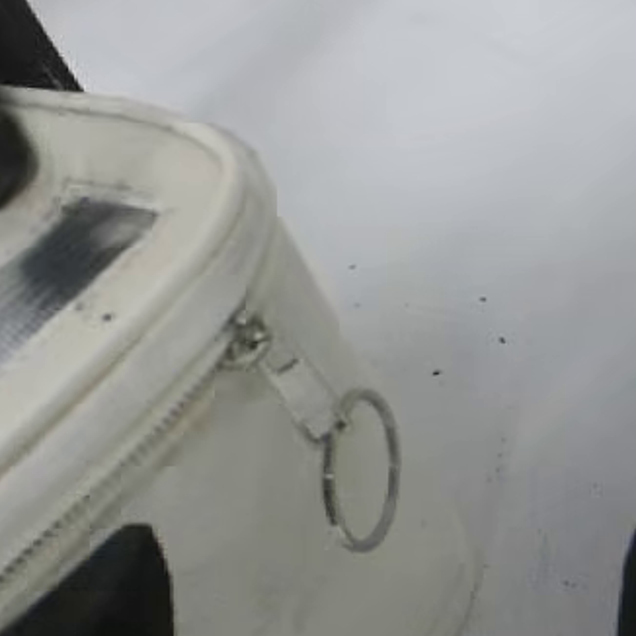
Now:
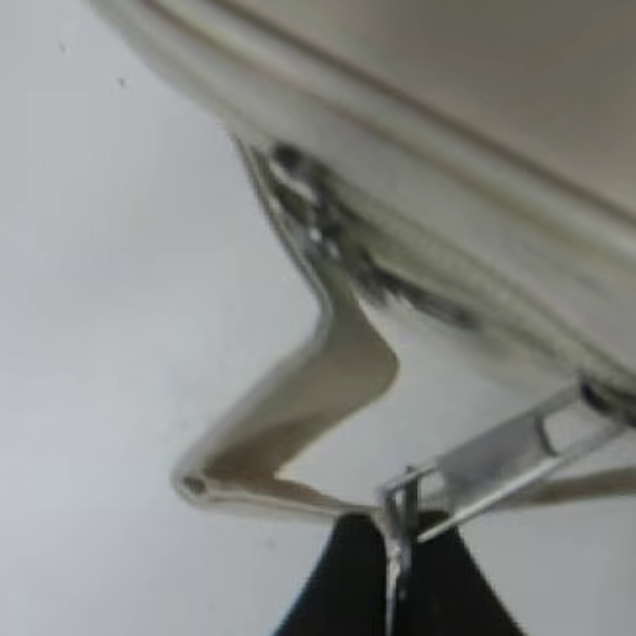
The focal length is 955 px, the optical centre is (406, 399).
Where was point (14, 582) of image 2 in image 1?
out of view
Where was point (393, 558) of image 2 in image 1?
on the gripper
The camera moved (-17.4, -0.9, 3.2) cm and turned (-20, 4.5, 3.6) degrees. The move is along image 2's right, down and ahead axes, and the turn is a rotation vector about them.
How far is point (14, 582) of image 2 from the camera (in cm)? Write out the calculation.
Same point in image 1: out of view, so can't triangulate
Depth ≈ 22.5 cm
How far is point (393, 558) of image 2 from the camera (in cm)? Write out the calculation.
Same point in image 1: it moves with the camera, so can't triangulate
Depth ≈ 10.7 cm
